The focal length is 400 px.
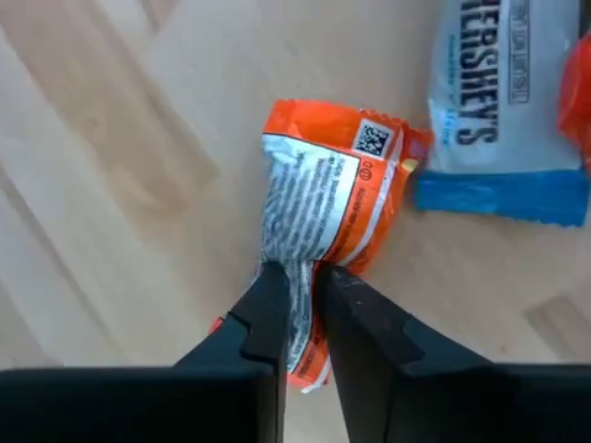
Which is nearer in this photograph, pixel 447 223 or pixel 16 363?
pixel 447 223

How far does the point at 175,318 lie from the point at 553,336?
115mm

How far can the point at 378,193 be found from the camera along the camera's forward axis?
0.096 meters

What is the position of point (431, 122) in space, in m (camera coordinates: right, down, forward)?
(0.030, -0.022, 0.091)

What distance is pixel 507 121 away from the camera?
3.20 inches

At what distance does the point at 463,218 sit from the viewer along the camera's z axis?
0.327 feet

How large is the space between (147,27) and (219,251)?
0.253ft

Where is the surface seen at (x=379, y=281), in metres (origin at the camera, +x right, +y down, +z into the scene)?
(0.023, 0.016, 0.111)

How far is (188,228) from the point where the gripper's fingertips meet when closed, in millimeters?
51

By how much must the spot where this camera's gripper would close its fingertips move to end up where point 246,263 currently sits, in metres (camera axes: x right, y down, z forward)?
(-0.021, -0.004, 0.018)

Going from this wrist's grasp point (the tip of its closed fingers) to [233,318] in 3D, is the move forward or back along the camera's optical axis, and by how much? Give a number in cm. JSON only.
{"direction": "back", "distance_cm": 3.6}

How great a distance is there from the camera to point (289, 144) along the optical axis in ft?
0.317

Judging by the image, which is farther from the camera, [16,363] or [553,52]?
[16,363]

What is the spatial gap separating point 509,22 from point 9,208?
19.9 cm

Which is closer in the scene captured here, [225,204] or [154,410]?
[154,410]

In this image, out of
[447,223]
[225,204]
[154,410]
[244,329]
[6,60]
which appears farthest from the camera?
[6,60]

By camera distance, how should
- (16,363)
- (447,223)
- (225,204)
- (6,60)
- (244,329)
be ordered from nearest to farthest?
1. (244,329)
2. (447,223)
3. (225,204)
4. (6,60)
5. (16,363)

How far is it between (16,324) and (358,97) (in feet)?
0.630

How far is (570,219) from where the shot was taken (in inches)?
3.27

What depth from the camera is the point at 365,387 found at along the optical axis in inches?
2.82

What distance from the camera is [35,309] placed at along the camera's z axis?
0.179 metres

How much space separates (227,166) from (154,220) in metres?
0.037

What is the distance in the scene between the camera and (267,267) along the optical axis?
10.2cm

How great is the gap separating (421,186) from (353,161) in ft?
0.056

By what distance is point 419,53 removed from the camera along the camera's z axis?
0.097m

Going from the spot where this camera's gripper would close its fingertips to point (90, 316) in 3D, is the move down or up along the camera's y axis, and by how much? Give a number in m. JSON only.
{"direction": "down", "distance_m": 0.022}

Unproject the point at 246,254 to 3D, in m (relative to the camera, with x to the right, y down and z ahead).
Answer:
(-0.016, 0.010, 0.127)
